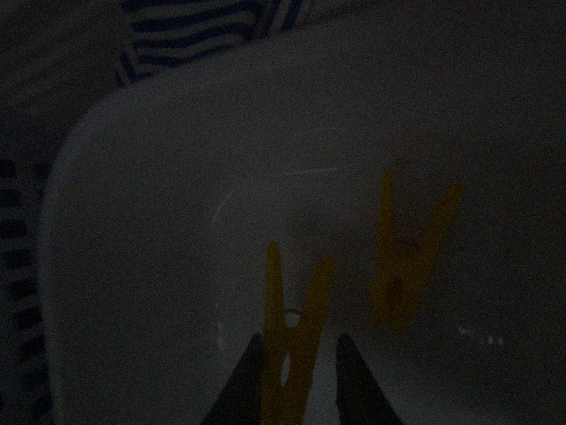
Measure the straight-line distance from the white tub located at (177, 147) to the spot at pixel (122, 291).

Just about 5.5 cm.

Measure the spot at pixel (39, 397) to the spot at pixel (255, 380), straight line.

Roughly 7.2 cm in a straight line.

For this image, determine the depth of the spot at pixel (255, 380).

8.2 cm.

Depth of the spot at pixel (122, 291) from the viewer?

Its depth is about 9.2 cm.

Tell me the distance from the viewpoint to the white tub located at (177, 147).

Roughly 8.0 cm from the viewpoint.

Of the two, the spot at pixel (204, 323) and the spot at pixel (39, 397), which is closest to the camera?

Looks like the spot at pixel (39, 397).

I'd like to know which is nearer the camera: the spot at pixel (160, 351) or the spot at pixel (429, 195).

the spot at pixel (429, 195)

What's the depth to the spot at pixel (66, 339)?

The depth is 7.9 cm.

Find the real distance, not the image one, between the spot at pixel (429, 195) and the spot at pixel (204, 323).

Estimated: 12.1 cm.

